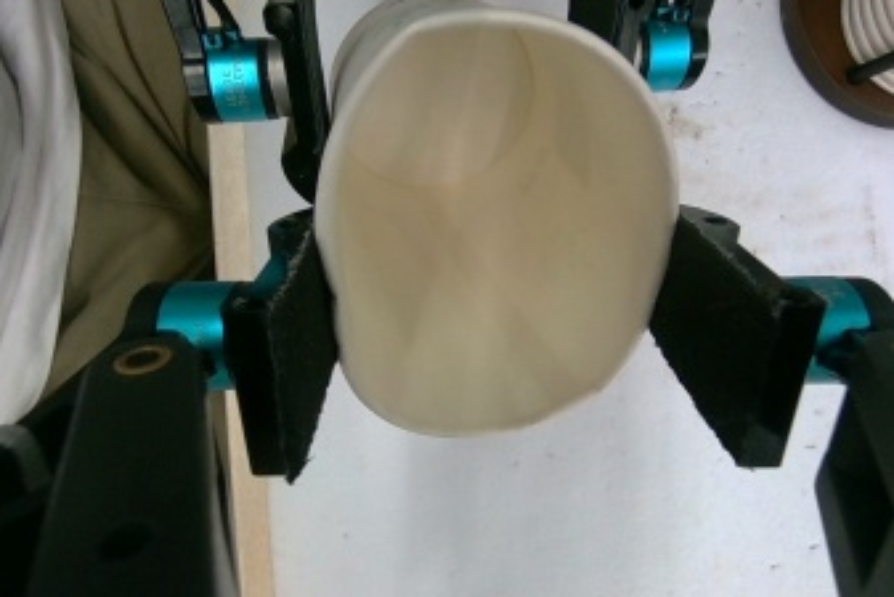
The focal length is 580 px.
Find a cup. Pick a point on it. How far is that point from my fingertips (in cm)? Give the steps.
Where the fingertips would meet: pixel (495, 311), depth ≈ 11.2 cm
Cup: pixel (494, 205), depth ≈ 13.6 cm
Forward = object depth - fingertip depth = 13.6 - 11.2 = 2.4 cm
Right of the fingertips ≈ 0.2 cm
Down from the fingertips ≈ -2.4 cm
Total distance = √(forward² + right² + down²) = √(2.4² + 0.2² + (-2.4)²) = 3.4 cm
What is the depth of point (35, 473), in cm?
6.1
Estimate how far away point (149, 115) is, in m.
0.32
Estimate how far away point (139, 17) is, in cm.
31.1
